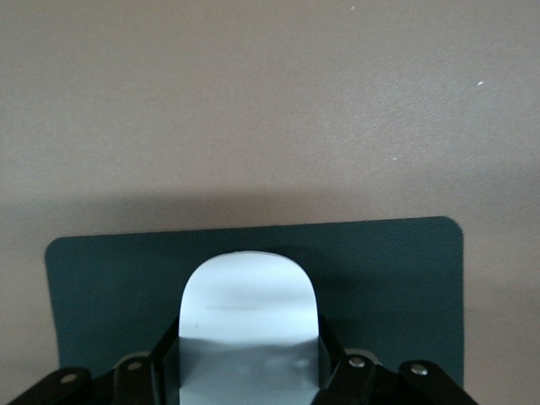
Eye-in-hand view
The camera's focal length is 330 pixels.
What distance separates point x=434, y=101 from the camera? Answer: 149 millimeters
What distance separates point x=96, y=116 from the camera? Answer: 158 millimeters
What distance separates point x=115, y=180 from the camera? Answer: 161 millimeters
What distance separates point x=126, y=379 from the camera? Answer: 102 millimeters
